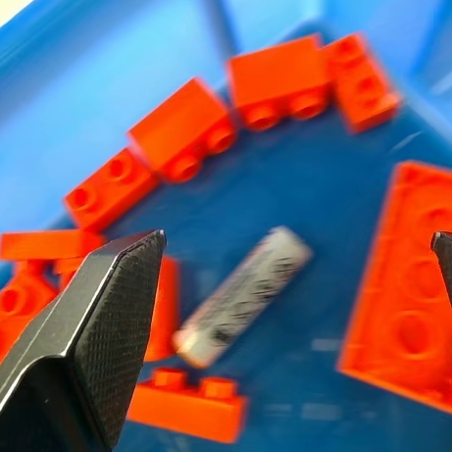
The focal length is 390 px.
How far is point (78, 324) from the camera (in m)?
0.061
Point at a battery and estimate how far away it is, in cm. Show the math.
Position in the image: (280, 253)
Opposite edges: (184, 359), (297, 237)
Size in the image = sqrt((297 - 184)^2 + (359 - 237)^2) = 166 px
True size ≈ 5.5 cm
Depth = focal length * true size / size in the image = 390 * 5.5 / 166 = 12.9 cm
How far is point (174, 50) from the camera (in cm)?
14.4
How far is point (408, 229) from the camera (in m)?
0.115
